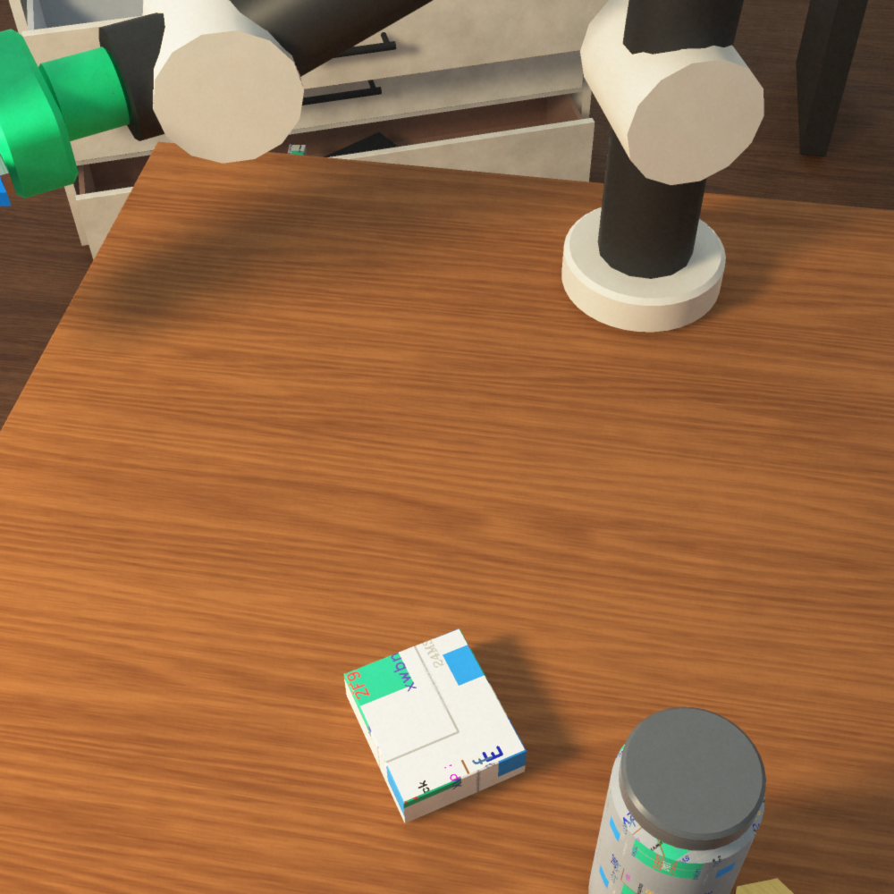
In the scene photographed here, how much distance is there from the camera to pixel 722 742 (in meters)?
0.55

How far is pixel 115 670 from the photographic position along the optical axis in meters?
0.75

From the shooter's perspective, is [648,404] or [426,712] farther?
[648,404]

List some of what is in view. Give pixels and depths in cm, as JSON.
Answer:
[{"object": "box", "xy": [434, 724], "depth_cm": 69.4}]

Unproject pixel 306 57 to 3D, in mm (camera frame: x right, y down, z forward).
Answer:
(-90, -250, 782)

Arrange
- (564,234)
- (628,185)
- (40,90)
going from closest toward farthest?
(40,90) < (628,185) < (564,234)

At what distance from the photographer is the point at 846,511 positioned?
82.7cm

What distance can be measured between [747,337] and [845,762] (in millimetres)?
354

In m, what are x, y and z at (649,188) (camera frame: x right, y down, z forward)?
(0.144, -0.185, 0.870)

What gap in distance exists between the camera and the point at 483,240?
3.338 feet

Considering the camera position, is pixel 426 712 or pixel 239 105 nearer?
pixel 426 712

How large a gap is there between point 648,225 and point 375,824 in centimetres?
46.9

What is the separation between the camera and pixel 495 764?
679mm

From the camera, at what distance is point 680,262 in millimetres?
931

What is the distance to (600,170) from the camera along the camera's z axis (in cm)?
207.3

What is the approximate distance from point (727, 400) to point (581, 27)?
98.9 centimetres

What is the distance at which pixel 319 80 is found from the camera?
167.7 centimetres

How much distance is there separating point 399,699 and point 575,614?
135 mm
